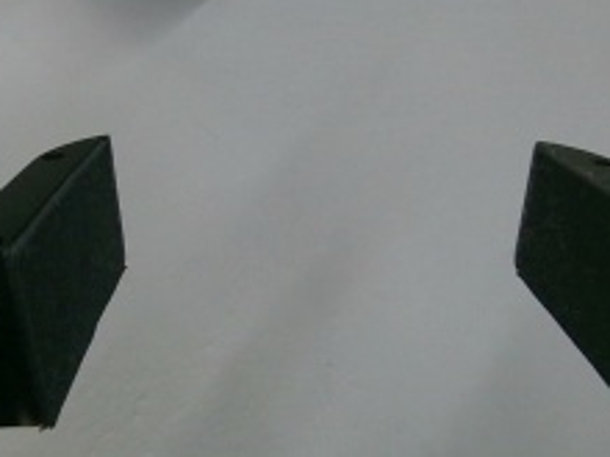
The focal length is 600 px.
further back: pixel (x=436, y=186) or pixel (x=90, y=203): Pixel (x=436, y=186).
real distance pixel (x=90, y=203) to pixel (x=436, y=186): 14 centimeters.
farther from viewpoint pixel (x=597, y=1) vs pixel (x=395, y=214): Pixel (x=597, y=1).
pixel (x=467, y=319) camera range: 19 centimeters.
